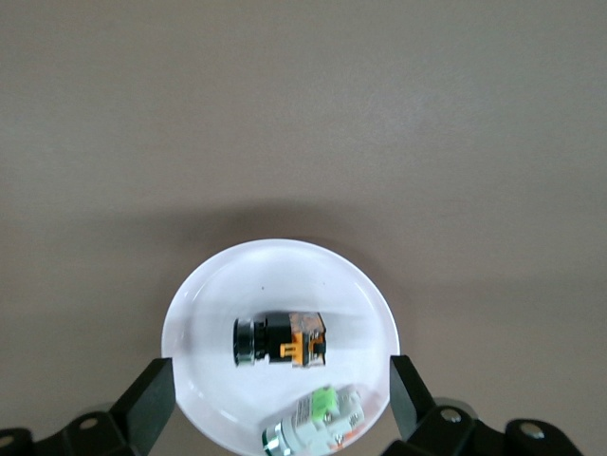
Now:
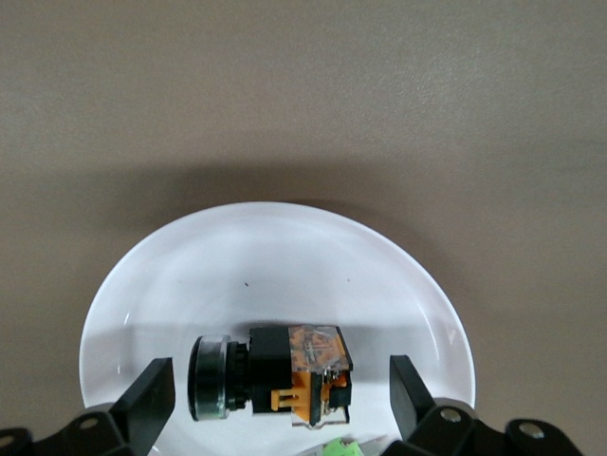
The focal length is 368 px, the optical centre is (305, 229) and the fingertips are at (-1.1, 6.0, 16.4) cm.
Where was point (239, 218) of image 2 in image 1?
[258, 248]
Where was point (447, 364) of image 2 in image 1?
[385, 334]
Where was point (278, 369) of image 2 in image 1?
[283, 333]
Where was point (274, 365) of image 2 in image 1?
[281, 330]
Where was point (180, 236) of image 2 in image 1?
[224, 259]
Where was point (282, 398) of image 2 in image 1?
[286, 349]
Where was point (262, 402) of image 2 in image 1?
[275, 352]
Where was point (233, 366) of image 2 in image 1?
[258, 333]
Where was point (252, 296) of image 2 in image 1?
[267, 295]
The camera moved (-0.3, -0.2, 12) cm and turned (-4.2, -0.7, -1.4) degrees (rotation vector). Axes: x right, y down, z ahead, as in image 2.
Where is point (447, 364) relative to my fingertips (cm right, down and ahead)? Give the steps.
Match in image 1: (385, 334)
Lens distortion: small
Without the rotation = (385, 334) rotated by (4.2, 0.7, 1.4) degrees = (386, 308)
Parallax in x = 386 - 447 = -61 px
Pixels from centre = 386 - 305 = 81 px
Depth = (focal length × move right - pixels from centre × move ahead) / parallax = (368 × (-0.3) - 81 × 12) / (-61) = (-110.4 - 972) / (-61) = -1082.4 / (-61) = 17.7 cm
Right of the camera = (x - centre x) × depth / focal length = (447 - 305) × 17.7 / 368 = 6.8 cm
Down from the camera = (y - centre y) × depth / focal length = (364 - 229) × 17.7 / 368 = 6.5 cm
From the fingertips = (right, down, depth) - fingertips = (6.8, 6.5, 17.7) - (-1.1, 6.0, 16.4) = (7.9, 0.5, 1.3) cm
Between the fingers? no
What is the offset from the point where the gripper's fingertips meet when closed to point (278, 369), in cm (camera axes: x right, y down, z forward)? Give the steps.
Match in image 1: (283, 333)
Lens distortion: small
Without the rotation = (283, 333) rotated by (4.2, 0.7, 1.4) degrees = (286, 304)
Parallax in y = 304 - 369 = -65 px
Pixels from centre = 304 - 229 = 75 px
Depth = (focal length × move down - pixels from centre × move ahead) / parallax = (368 × (-0.2) - 75 × 12) / (-65) = (-73.6 - 900) / (-65) = -973.6 / (-65) = 15.0 cm
Right of the camera = (x - centre x) × depth / focal length = (278 - 305) × 15.0 / 368 = -1.1 cm
Down from the camera = (y - centre y) × depth / focal length = (369 - 229) × 15.0 / 368 = 5.7 cm
From the fingertips = (right, down, depth) - fingertips = (-1.1, 5.7, 15.0) - (-1.1, 6.0, 16.4) = (0.0, -0.3, -1.4) cm
Between the fingers? yes
